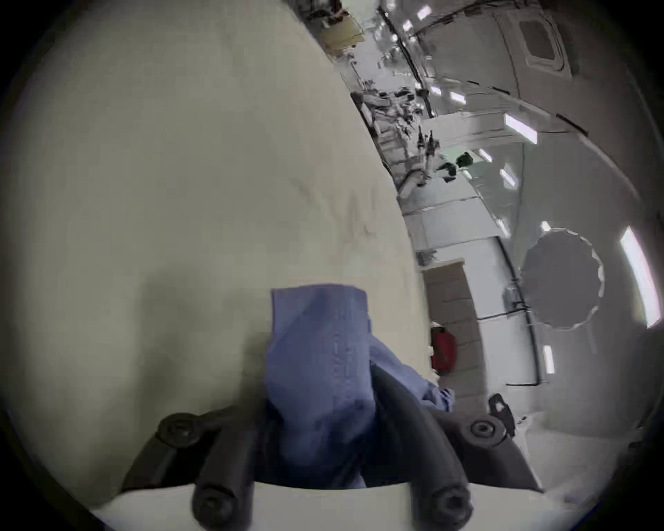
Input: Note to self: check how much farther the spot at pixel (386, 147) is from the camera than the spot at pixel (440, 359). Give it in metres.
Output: 2.85
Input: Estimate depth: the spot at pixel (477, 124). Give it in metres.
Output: 3.57
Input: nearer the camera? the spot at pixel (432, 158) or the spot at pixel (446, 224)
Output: spot at pixel (432, 158)
